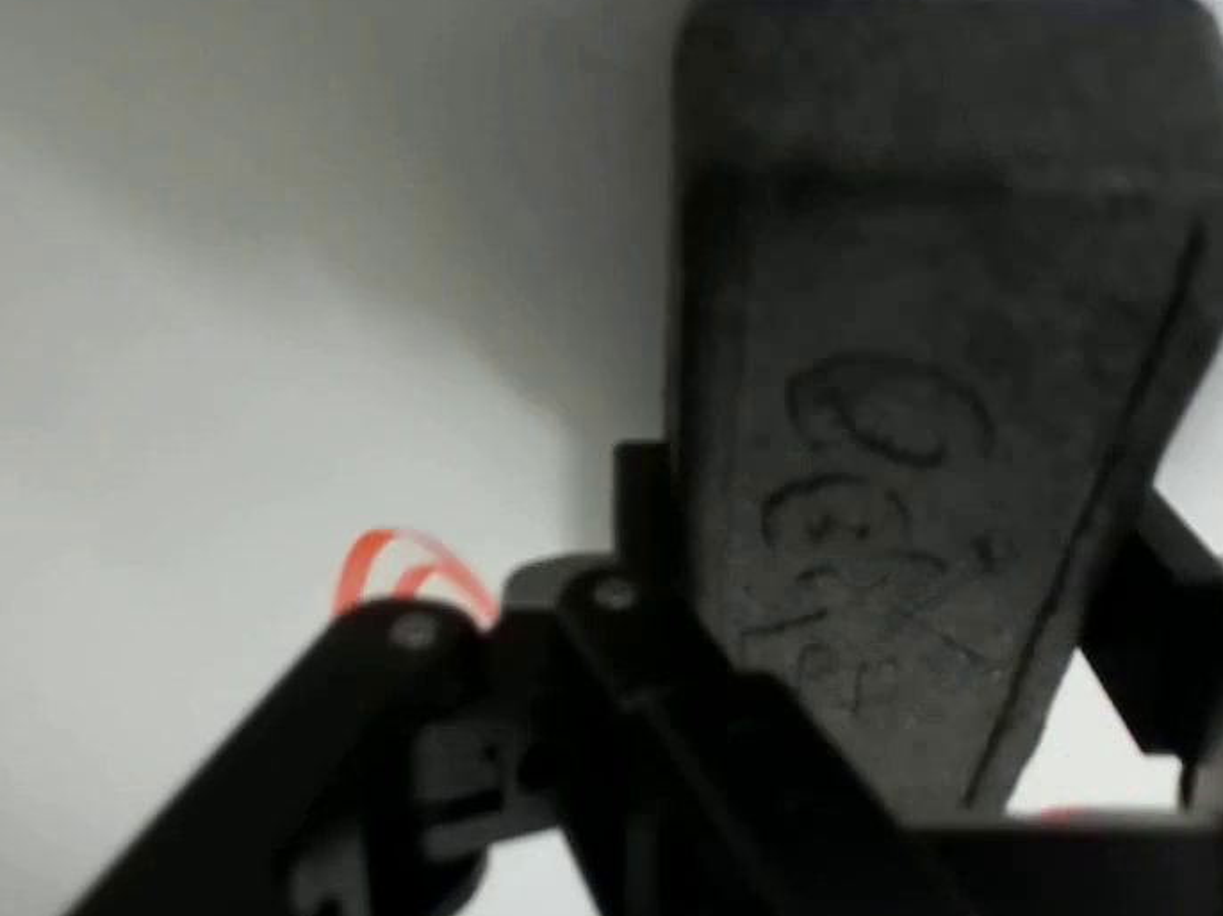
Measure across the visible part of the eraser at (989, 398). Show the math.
Actual size ≈ 4.6 cm
Endpoints: (671, 354), (1177, 424)
Size in the image = sqrt((1177 - 671)^2 + (424 - 354)^2) = 511 px
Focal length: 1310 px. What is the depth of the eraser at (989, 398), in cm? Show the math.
Distance = focal length * actual size / size in the image = 1310 * 4.6 / 511 = 11.8 cm
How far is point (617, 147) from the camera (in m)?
0.155
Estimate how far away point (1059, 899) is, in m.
0.088
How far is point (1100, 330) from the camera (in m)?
0.110
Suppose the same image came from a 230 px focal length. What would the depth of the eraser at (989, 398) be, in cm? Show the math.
Distance = focal length * actual size / size in the image = 230 * 4.6 / 511 = 2.1 cm
